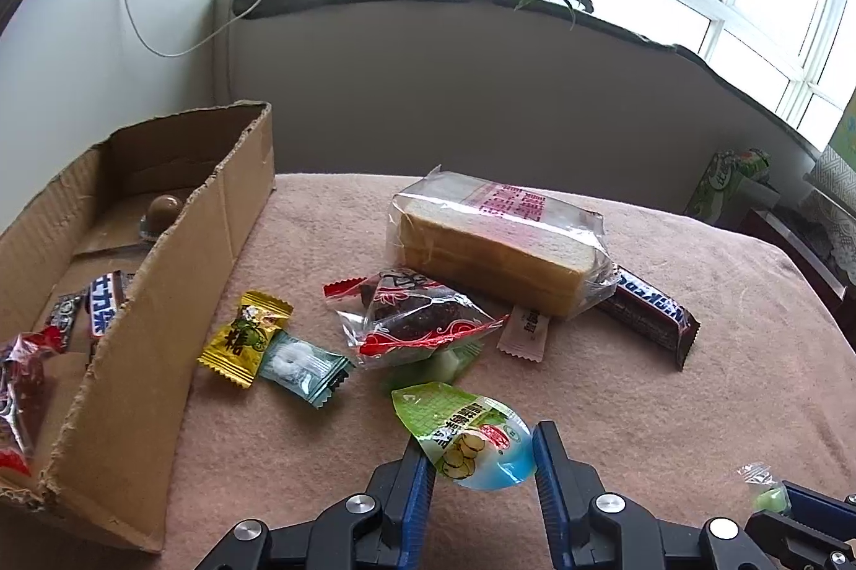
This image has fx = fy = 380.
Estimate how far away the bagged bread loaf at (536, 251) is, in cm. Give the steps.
Real size ≈ 11.6 cm
Edges: (392, 204), (616, 278)
Size in the image = √((616 − 392)² + (278 − 204)²) = 236 px
Depth = focal length × real size / size in the image = 380 × 11.6 / 236 = 18.7 cm
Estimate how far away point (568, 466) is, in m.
0.09
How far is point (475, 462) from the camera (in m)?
0.10
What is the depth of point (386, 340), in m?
0.12
